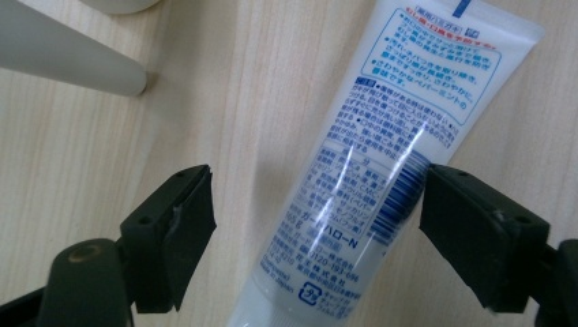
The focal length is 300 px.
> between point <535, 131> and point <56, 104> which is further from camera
point <56, 104>
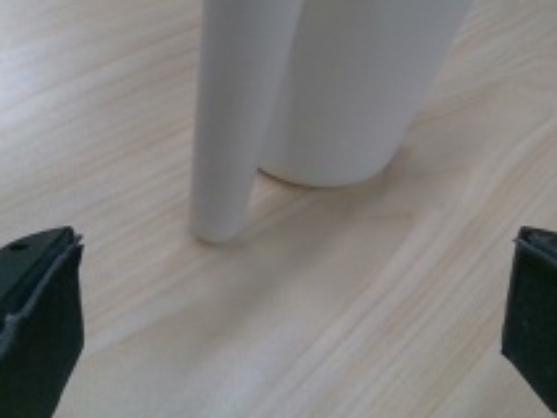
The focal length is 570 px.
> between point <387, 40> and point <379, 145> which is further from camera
point <379, 145>
